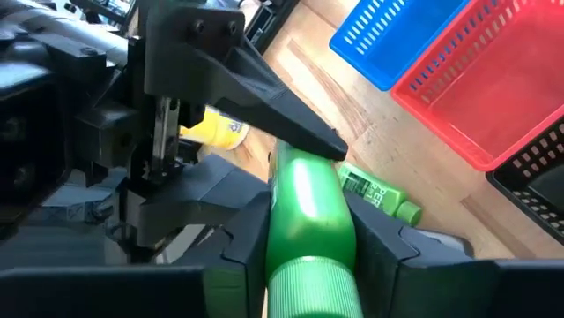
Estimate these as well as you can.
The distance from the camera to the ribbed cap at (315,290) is 0.061 m.
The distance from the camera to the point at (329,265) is 0.068 m.
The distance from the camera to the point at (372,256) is 0.072 m.
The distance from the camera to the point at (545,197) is 0.221 m.
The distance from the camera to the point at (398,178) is 0.308 m.
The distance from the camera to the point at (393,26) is 0.353 m.
